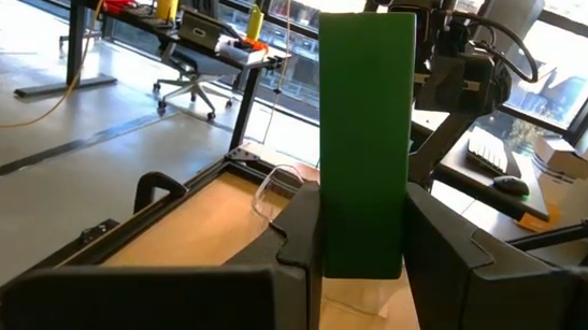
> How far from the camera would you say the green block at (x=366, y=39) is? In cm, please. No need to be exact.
8
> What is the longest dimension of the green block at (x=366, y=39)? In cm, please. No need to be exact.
7
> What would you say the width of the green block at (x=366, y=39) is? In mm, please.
23
